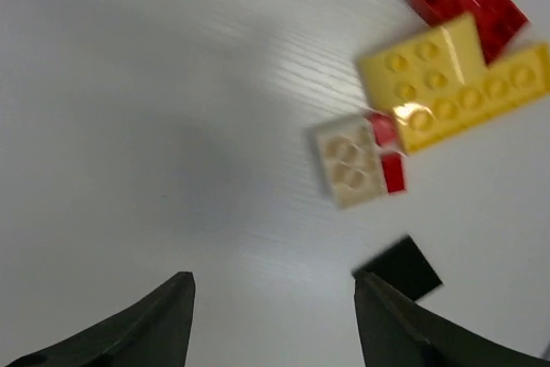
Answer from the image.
the pale yellow lego at pixel (425, 68), width
a: 1.8 inches
b: 0.6 inches
c: 0.8 inches
d: 1.2 inches
d
Estimate the camera's range to the red lego at pixel (392, 161).
a: 10.0 inches
b: 20.2 inches
c: 4.9 inches
d: 2.4 inches
a
Which object lies further away from the lens, the black square at pixel (402, 265) or the pale yellow lego at pixel (425, 68)?
a: the black square
b: the pale yellow lego
a
